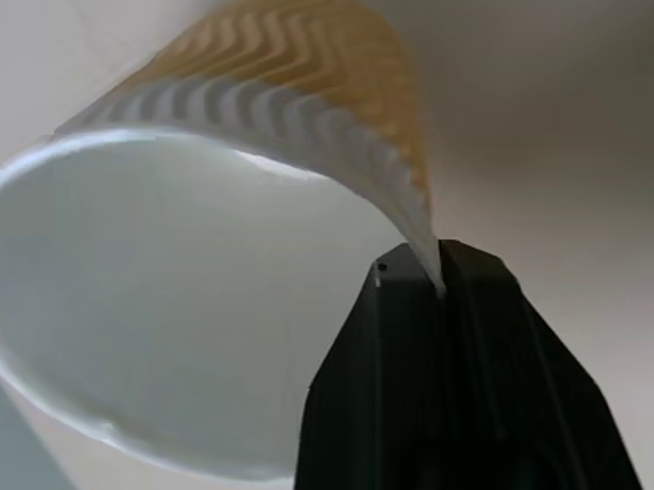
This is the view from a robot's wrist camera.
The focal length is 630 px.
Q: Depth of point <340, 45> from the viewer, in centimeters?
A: 11.2 cm
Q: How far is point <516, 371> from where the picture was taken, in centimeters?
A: 6.4 cm
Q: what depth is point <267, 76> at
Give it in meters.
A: 0.085 m
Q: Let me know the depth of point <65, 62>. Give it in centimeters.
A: 24.3 cm
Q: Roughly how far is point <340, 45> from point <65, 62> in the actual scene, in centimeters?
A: 17.0 cm
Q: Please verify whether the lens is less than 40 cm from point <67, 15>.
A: Yes
